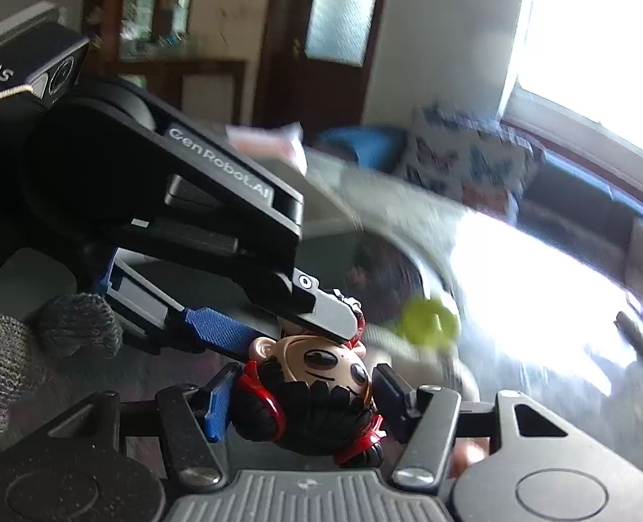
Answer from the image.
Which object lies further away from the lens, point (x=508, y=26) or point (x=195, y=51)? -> point (x=195, y=51)
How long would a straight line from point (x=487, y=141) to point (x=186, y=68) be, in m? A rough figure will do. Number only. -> 1.8
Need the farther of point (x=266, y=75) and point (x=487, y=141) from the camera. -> point (x=266, y=75)
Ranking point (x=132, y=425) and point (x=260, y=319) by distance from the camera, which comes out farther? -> point (x=260, y=319)
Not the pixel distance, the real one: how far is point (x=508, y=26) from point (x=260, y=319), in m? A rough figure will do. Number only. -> 2.1
